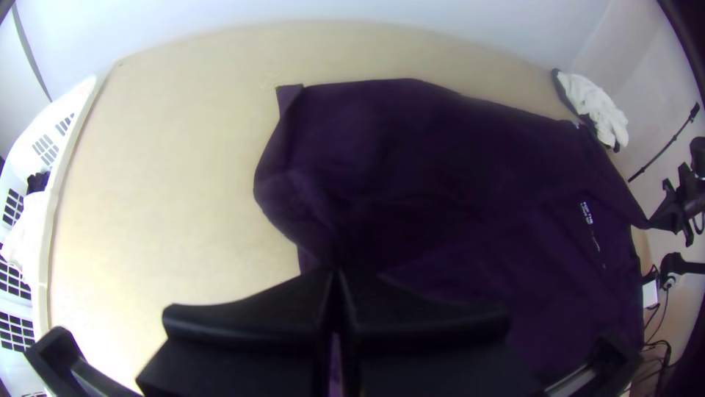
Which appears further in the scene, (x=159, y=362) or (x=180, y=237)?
(x=180, y=237)

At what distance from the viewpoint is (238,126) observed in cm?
21.7

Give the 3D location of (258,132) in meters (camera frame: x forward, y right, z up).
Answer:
(0.216, -0.069, 0.064)

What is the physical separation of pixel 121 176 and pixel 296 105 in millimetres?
188

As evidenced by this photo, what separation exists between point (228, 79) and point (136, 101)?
12.7 cm

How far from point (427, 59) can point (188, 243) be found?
1.265 ft

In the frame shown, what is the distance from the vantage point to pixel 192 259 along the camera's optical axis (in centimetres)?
16.0

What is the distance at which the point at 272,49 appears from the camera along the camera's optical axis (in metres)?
0.28

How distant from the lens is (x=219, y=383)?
3.1 centimetres

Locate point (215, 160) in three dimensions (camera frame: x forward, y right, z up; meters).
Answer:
(0.198, -0.102, 0.037)

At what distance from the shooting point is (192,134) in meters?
0.21

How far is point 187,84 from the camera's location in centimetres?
23.9

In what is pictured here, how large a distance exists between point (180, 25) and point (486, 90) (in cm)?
57.4

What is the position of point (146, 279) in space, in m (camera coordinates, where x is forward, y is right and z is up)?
(0.147, -0.142, -0.058)

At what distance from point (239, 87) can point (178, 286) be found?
0.21 meters

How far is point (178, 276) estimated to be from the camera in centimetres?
15.3

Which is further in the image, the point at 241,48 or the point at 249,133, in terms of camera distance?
the point at 241,48

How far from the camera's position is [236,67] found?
259 mm

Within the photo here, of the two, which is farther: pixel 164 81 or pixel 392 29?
pixel 392 29

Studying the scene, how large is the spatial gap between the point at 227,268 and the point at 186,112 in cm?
17.1

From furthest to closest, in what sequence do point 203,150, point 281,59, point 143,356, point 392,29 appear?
point 392,29
point 281,59
point 203,150
point 143,356

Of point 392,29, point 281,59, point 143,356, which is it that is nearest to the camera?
point 143,356

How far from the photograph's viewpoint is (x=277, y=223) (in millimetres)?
176
